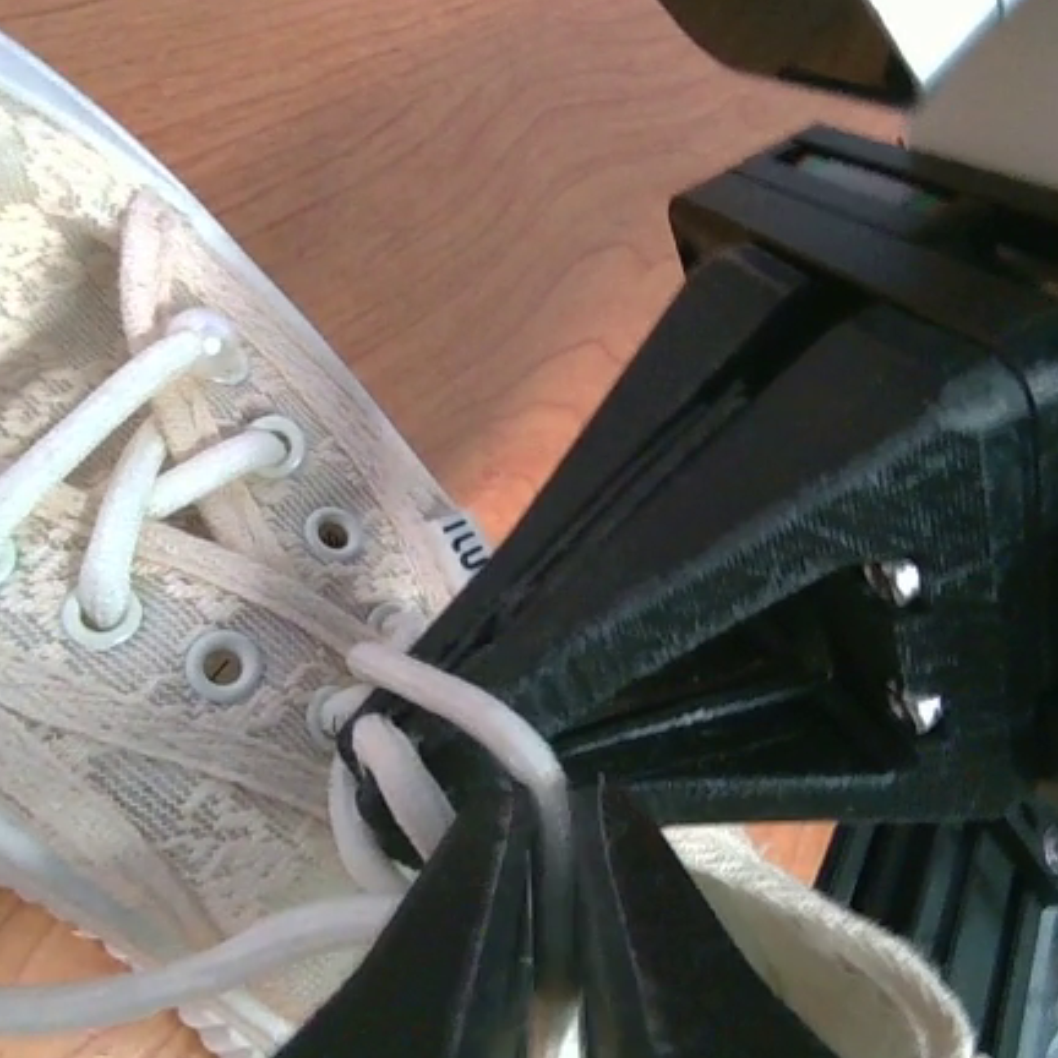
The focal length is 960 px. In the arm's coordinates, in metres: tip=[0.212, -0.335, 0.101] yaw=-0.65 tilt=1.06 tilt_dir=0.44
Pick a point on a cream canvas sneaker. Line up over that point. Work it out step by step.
Cream canvas sneaker: pixel (108, 544)
Spot straight below the gripper: (556, 847)
Gap right in the image: about -0.040 m
Gap up in the image: about 0.033 m
Image right, in the arm's axes = (cos(yaw), sin(yaw)) = (cos(-0.65), sin(-0.65)) = (0.796, -0.605)
Image up, in the arm's axes = (-sin(yaw), cos(yaw)) = (0.605, 0.796)
Move = gap right * image right + gap up * image up = -0.040 * (0.796, -0.605) + 0.033 * (0.605, 0.796) = (-0.012, 0.050) m
Target = tip + move = (0.212, -0.335) + (-0.012, 0.050) = (0.200, -0.285) m
Length of the move = sqrt((-0.012)^2 + 0.050^2) = 0.051 m
Lined up to begin with (within 0.02 m)? 0.051 >= 0.02, so no
